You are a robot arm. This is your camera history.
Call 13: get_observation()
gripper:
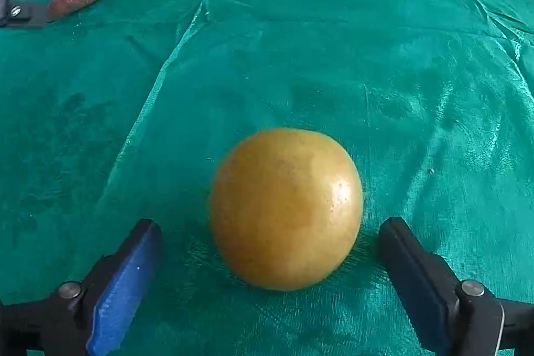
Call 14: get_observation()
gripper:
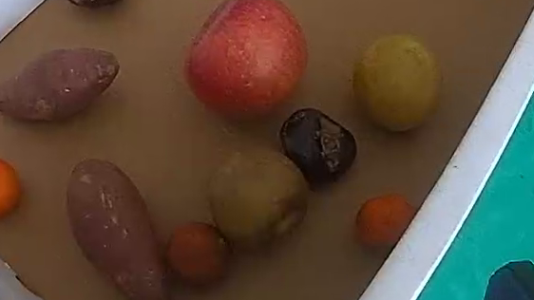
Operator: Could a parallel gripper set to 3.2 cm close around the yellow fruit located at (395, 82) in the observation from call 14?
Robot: no
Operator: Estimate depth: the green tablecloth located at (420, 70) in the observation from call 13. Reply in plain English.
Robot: Around 17.6 cm.
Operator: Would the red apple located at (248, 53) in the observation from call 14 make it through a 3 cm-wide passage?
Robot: no
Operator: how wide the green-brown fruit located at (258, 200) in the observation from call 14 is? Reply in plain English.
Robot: I'd say 4.6 cm.
